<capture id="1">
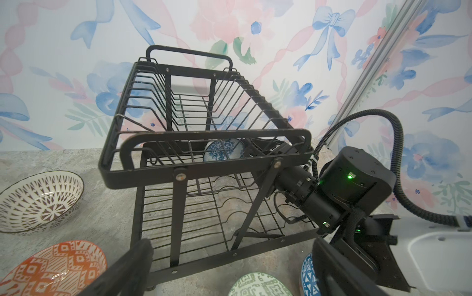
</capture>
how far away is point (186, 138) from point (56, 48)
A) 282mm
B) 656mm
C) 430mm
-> C
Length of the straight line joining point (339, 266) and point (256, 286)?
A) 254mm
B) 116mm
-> A
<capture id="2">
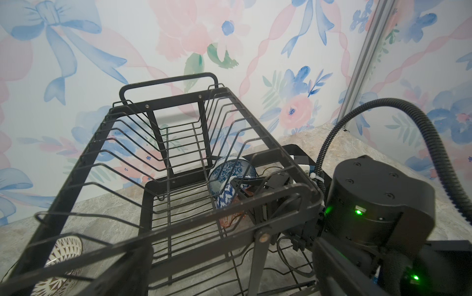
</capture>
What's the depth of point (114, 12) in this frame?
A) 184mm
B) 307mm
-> B
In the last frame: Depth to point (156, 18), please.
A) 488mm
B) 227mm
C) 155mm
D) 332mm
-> D
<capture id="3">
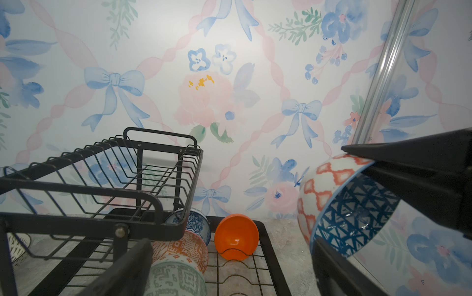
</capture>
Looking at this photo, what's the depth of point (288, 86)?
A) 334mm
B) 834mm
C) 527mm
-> C
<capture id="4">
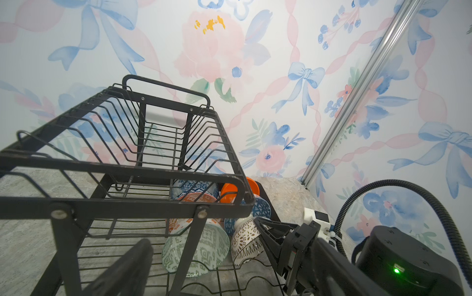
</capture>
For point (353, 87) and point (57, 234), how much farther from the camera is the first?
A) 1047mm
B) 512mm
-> B
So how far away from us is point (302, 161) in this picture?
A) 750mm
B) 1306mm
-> A
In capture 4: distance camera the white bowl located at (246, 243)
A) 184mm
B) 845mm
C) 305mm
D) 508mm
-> C
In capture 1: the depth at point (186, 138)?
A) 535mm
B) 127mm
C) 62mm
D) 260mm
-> B
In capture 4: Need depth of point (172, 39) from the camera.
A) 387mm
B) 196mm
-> A
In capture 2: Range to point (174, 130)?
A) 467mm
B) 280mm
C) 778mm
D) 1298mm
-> A
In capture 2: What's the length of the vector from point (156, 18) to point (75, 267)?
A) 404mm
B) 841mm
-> A
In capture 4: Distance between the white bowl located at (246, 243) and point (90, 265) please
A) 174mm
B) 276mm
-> B
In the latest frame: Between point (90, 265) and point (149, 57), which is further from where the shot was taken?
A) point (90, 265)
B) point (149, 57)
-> B
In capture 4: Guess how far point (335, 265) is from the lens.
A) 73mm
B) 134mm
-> A
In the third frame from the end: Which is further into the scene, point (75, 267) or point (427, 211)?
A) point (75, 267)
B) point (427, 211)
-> B
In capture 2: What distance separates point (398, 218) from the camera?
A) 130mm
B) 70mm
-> A
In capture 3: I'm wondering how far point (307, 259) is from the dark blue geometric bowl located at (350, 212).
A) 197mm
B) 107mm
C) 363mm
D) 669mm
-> C
